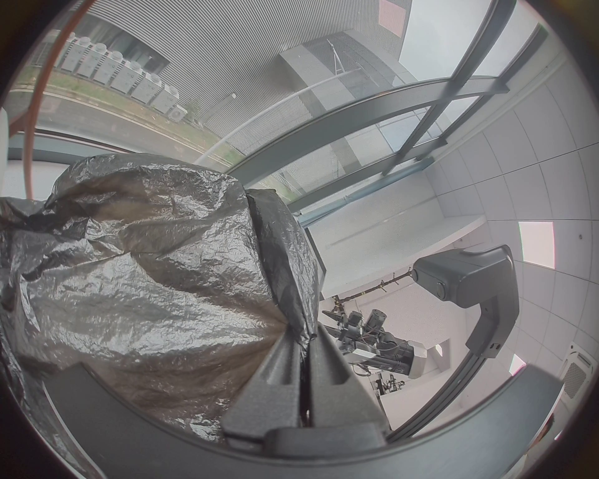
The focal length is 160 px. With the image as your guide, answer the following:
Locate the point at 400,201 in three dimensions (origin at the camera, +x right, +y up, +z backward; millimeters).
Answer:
(2113, 820, -3047)

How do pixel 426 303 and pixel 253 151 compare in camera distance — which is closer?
pixel 253 151

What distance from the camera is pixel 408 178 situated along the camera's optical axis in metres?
2.987

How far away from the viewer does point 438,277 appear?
0.138 meters

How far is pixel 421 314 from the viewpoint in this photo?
10.565ft

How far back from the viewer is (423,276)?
16.9 cm

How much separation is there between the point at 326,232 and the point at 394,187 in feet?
5.724

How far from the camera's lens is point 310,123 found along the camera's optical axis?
2.810ft

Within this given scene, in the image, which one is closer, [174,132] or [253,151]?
[174,132]

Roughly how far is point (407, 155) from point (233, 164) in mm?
2409

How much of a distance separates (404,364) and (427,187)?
3843 mm

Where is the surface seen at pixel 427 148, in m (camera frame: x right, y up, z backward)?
(2.086, 1.501, -2.010)

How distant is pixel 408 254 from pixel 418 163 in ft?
6.258

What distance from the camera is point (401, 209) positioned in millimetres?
3054

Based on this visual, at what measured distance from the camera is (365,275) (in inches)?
93.11

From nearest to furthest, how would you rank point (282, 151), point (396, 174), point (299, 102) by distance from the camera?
1. point (299, 102)
2. point (282, 151)
3. point (396, 174)

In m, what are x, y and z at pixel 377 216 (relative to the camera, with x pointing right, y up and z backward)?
(1.600, 0.493, -3.146)

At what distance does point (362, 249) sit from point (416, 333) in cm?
277.0

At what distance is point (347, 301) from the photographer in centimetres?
335.5

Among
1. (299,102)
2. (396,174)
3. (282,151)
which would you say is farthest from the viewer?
(396,174)

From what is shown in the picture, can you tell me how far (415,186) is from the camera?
297.5 centimetres

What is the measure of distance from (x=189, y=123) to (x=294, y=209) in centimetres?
188.0

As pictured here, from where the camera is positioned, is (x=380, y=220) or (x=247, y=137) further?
(x=380, y=220)
